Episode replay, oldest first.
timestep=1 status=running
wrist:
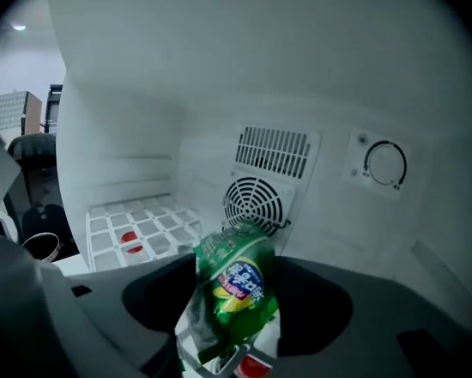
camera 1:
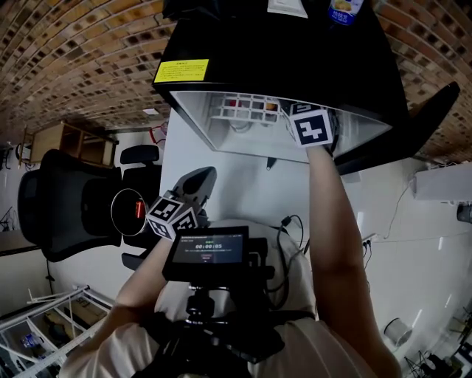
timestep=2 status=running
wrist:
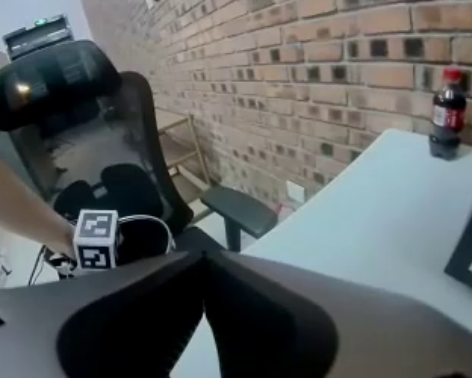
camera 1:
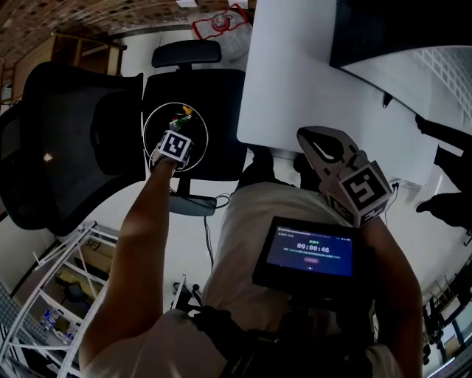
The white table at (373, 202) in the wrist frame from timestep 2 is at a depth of 13.2 inches.
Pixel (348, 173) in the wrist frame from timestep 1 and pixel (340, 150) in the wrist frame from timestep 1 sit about 0.9 inches from each other.
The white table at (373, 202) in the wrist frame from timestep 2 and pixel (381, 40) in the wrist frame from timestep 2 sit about 13.5 inches from each other.
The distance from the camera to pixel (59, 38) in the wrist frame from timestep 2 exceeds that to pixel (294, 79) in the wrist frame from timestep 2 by 87.4 inches.
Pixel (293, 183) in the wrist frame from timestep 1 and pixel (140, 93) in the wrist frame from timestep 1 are 9.2 inches apart.
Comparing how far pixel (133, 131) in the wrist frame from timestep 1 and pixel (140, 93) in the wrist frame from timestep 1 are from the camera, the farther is pixel (133, 131) in the wrist frame from timestep 1.
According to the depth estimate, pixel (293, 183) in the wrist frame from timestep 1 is 5.1 inches from the camera.
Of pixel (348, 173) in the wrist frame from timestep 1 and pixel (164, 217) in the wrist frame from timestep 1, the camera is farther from pixel (164, 217) in the wrist frame from timestep 1.
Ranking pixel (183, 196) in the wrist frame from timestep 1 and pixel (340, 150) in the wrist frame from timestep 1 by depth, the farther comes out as pixel (183, 196) in the wrist frame from timestep 1.
